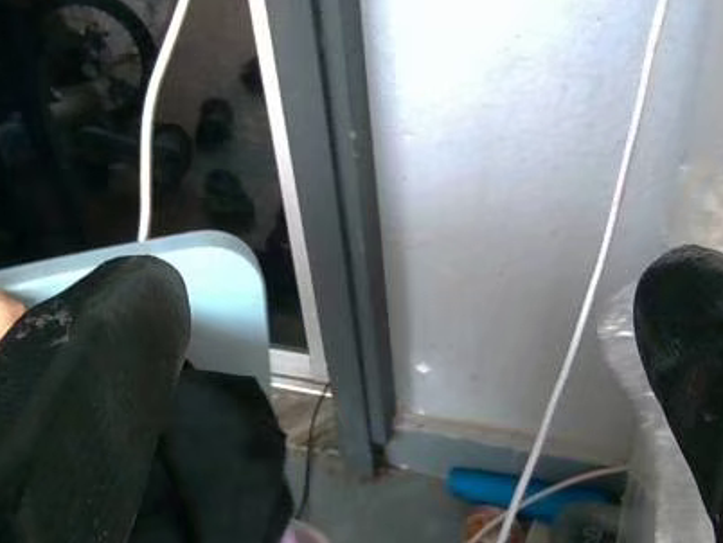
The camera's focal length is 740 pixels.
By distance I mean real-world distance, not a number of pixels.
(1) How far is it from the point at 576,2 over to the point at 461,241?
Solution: 301 mm
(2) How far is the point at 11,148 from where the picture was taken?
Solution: 1069 mm
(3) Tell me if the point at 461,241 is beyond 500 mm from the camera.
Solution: yes
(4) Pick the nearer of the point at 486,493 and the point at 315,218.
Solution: the point at 315,218
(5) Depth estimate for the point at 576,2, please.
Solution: 665 mm
